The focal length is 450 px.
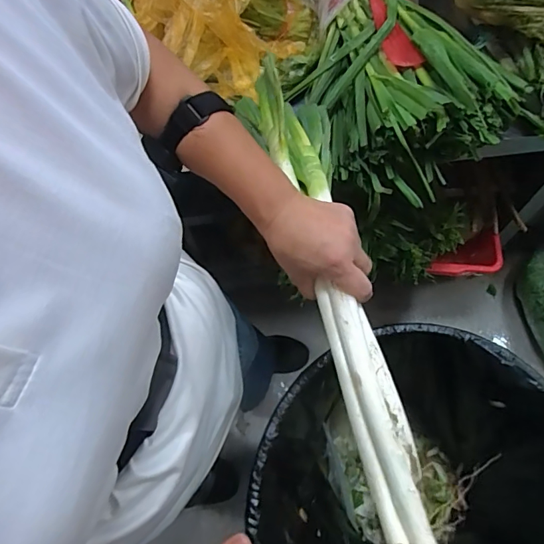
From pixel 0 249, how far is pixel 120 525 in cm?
25.4

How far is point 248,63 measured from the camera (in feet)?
2.239

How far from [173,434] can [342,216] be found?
0.769 feet

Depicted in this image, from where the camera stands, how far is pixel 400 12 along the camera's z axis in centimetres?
67.1

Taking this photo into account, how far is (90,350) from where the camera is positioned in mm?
225

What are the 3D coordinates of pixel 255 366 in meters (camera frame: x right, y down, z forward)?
(-0.044, 0.283, 1.426)

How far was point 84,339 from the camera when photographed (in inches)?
8.75

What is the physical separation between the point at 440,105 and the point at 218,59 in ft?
1.159

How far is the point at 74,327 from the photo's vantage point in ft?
0.714

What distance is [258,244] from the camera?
118.6cm

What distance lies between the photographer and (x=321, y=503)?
0.812 meters

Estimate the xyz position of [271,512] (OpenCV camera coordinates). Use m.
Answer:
(0.003, 0.331, 0.675)

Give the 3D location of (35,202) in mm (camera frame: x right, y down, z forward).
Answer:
(-99, -30, 197)

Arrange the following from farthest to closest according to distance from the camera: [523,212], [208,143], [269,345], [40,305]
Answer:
[269,345]
[523,212]
[208,143]
[40,305]

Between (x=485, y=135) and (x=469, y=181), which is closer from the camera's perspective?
(x=485, y=135)

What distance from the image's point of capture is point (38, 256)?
202 mm

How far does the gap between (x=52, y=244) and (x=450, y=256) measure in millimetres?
1246

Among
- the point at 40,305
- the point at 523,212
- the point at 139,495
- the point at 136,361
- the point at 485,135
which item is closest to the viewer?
the point at 40,305

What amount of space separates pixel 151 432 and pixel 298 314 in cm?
109.8

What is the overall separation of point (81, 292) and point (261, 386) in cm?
122.5

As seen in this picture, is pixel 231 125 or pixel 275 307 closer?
pixel 231 125

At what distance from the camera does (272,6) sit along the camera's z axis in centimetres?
69.5

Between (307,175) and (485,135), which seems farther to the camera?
(485,135)
